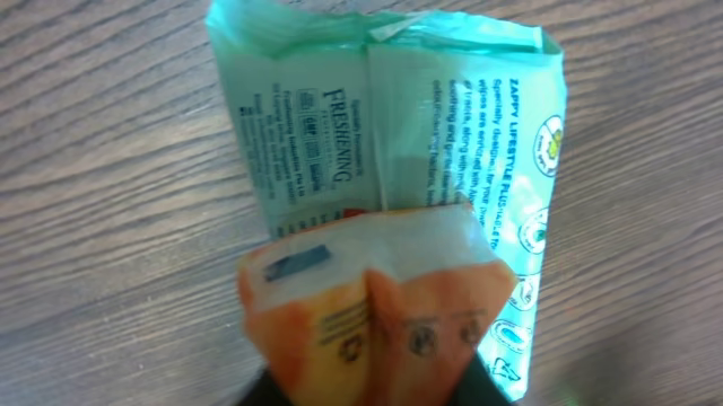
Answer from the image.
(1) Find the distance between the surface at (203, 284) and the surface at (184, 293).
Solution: 0.012 m
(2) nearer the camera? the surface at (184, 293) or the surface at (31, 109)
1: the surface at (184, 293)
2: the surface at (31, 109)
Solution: 2: the surface at (31, 109)
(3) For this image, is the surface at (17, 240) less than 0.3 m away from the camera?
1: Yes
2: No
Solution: 1: Yes
